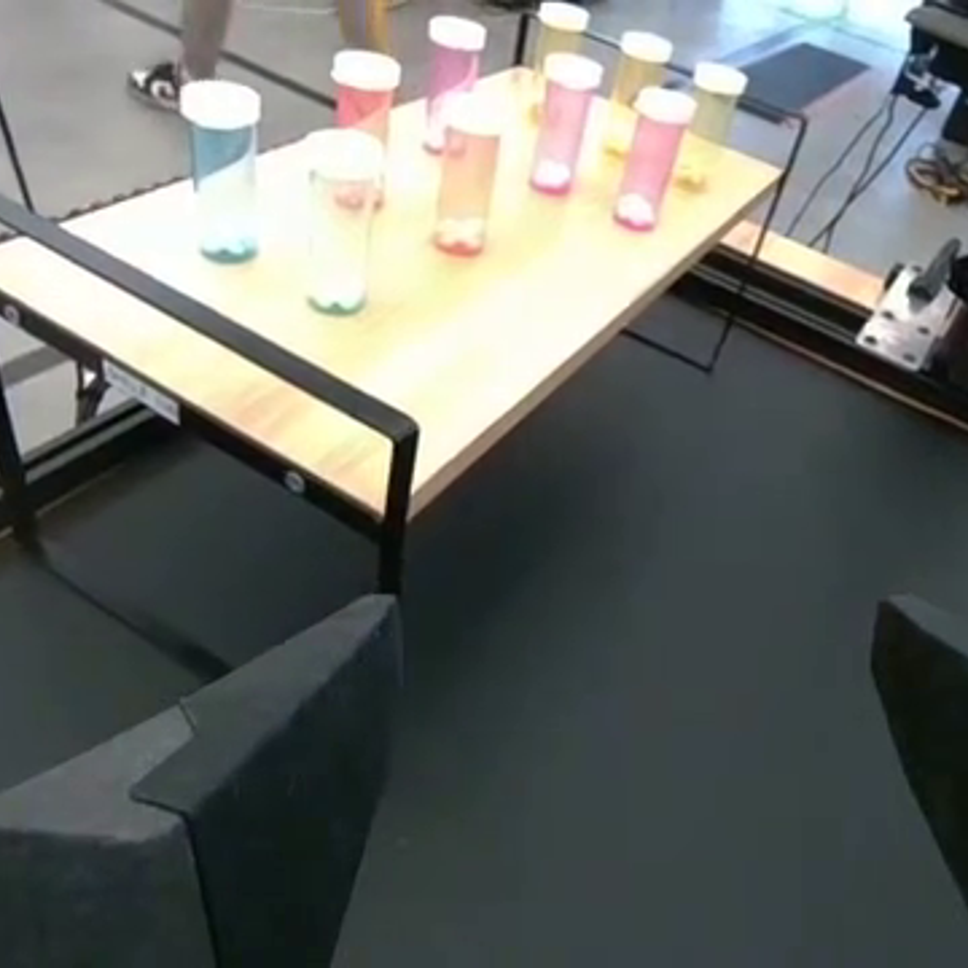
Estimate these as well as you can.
If the pink bottle at (576, 71) slides right in the image, does the sideways gap between it and the round white cap at (216, 103) get smaller? No.
Which side of the pink bottle at (576, 71) would I tap, left or right as seen in the image, to move it farther from the round white cap at (216, 103)? Left.
